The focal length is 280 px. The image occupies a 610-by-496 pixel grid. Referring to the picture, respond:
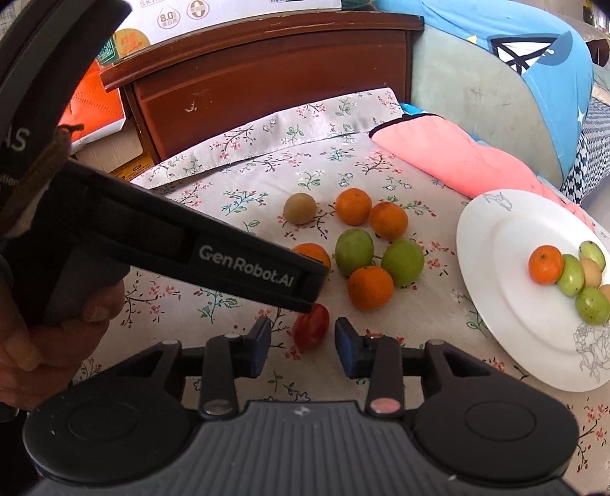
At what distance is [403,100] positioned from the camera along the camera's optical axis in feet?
1.475

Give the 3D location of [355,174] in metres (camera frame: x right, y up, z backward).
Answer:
(0.058, 0.087, -0.288)

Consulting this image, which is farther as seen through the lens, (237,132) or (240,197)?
(237,132)

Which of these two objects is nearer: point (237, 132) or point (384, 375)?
point (384, 375)

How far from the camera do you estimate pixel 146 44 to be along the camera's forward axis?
256 millimetres

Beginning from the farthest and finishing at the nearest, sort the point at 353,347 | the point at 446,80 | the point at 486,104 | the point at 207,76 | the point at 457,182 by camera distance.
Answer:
1. the point at 446,80
2. the point at 486,104
3. the point at 207,76
4. the point at 457,182
5. the point at 353,347

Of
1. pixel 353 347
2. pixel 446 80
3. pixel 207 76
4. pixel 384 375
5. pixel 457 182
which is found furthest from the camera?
pixel 446 80

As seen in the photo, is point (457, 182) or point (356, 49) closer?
point (457, 182)

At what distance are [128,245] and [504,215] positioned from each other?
0.917 feet

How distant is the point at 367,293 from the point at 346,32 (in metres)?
0.380

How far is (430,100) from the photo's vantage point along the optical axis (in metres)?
0.417

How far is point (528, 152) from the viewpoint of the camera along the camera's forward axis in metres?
0.289

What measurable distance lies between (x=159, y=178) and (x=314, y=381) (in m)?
0.291

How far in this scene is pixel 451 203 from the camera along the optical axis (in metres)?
0.248

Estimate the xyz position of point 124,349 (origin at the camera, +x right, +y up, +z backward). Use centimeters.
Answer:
(-13.7, -7.2, -18.2)

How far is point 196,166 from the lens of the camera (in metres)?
0.321

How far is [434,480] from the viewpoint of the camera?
0.110ft

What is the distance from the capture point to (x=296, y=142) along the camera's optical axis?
361 millimetres

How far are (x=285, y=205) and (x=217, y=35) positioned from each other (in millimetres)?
234

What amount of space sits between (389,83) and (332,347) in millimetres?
452

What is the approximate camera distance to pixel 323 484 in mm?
36

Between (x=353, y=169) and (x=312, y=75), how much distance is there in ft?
0.589

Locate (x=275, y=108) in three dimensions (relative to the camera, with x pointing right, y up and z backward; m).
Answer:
(-0.036, 0.209, -0.362)
